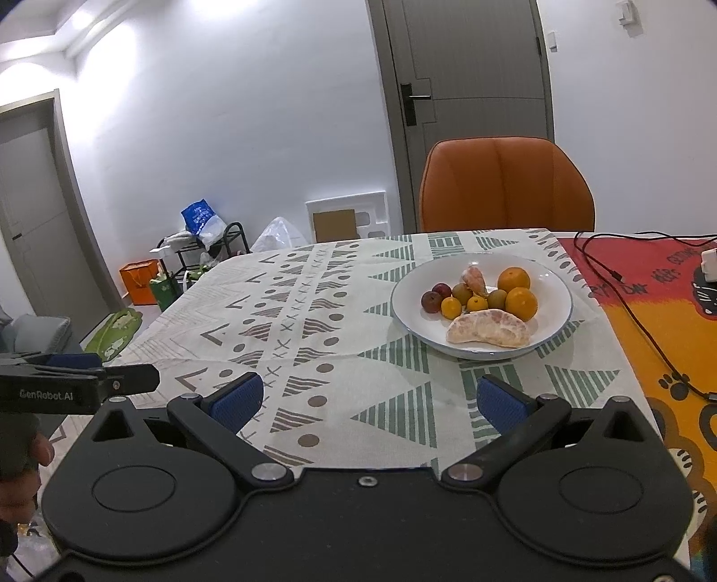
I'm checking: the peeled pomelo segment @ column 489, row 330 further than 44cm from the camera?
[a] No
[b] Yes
a
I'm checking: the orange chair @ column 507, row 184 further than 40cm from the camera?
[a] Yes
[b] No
a
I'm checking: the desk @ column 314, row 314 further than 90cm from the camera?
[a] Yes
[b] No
b
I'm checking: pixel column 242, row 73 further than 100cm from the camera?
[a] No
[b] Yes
b
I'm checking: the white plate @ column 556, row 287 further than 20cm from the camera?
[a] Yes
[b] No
a
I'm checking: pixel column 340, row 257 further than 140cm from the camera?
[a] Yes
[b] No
b
